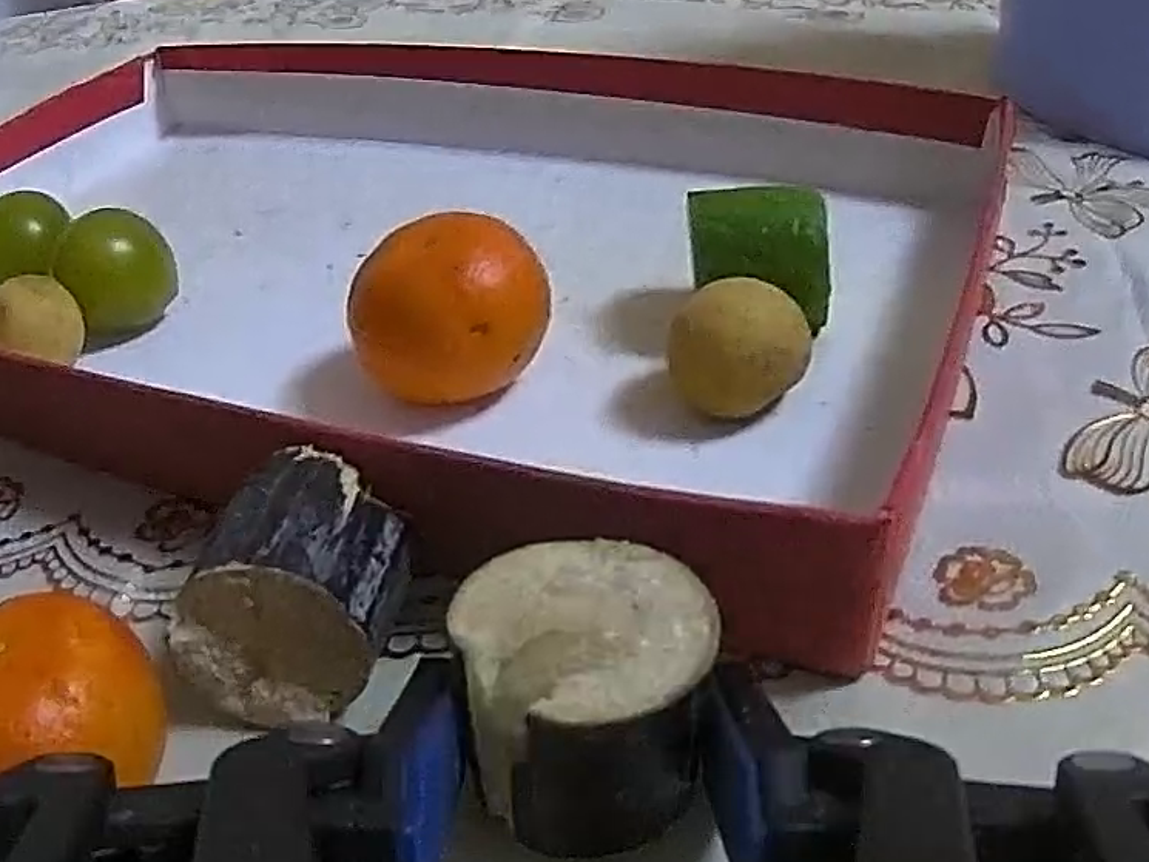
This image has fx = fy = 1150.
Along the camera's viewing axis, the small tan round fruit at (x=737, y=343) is 8.9 inches out.
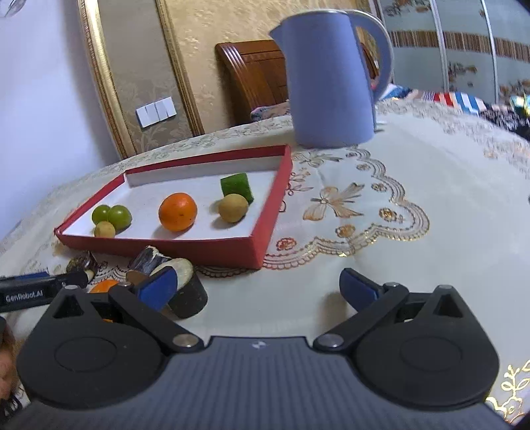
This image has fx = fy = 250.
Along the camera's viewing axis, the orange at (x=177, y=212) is 9.5 inches out.
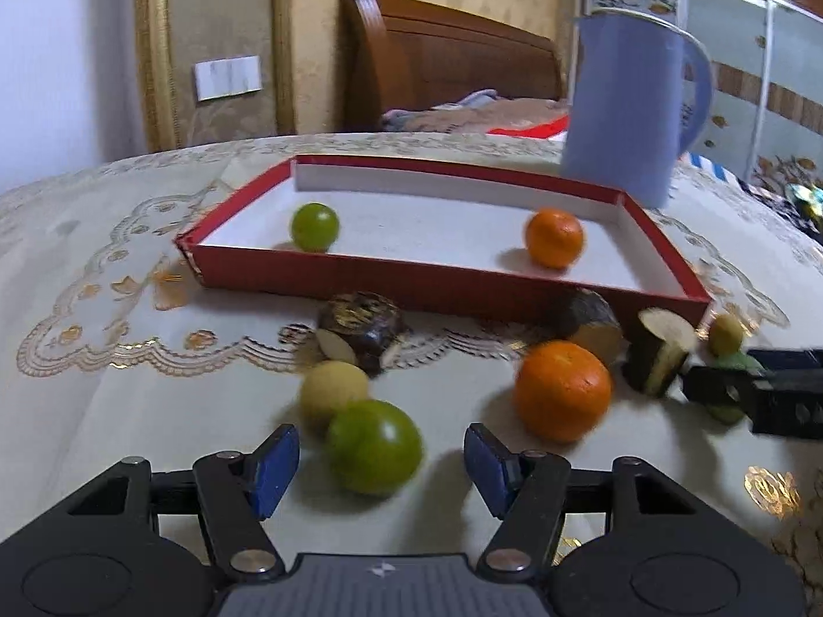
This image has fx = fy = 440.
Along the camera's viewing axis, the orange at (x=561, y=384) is 6.2 inches out.
